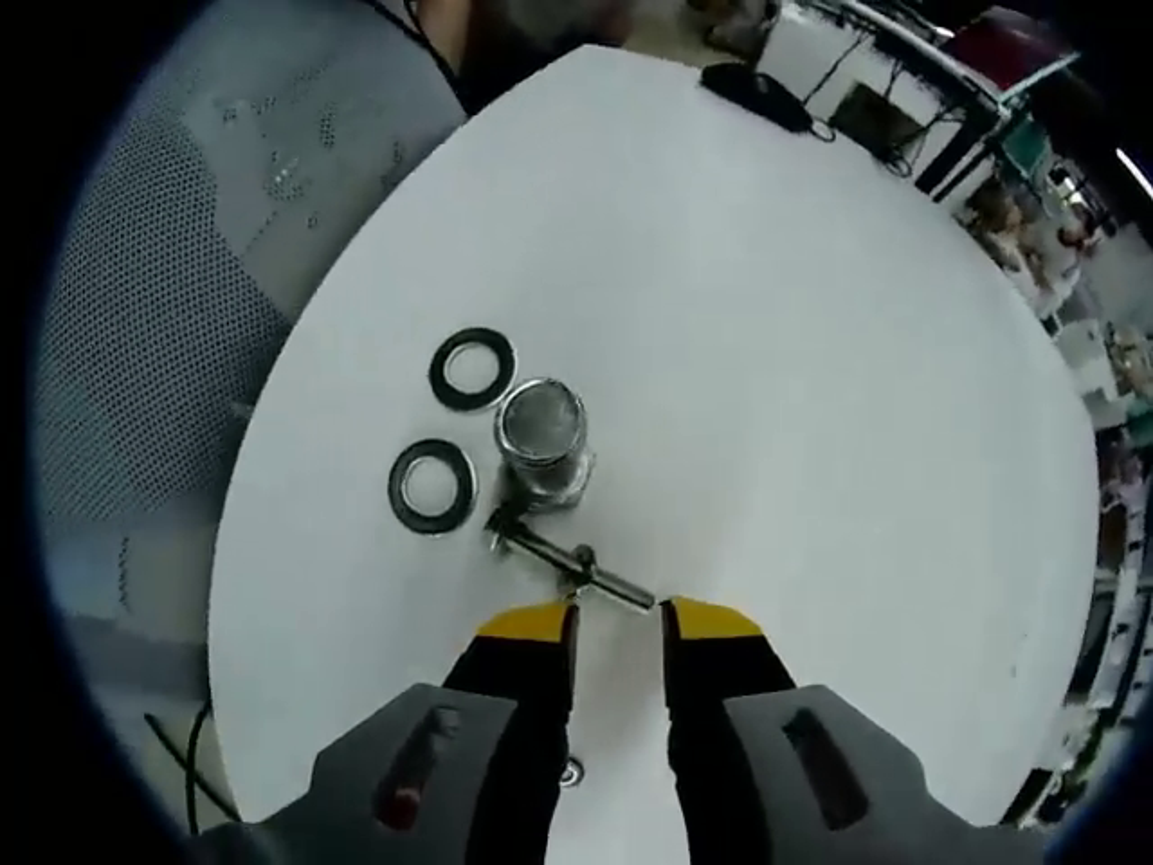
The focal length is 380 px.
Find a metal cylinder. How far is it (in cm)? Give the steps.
Position in the image: (543, 422)
Endpoints: (500, 450), (585, 438)
Size in the image = sqrt((585 - 500)^2 + (450 - 438)^2) = 86 px
Physical size: about 1.7 cm
Distance = focal length * physical size / size in the image = 380 * 1.7 / 86 = 7.5 cm
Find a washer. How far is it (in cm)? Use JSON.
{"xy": [458, 400], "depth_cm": 14.1}
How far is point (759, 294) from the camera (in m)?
0.172
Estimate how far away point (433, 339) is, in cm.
14.8
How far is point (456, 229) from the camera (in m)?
0.164
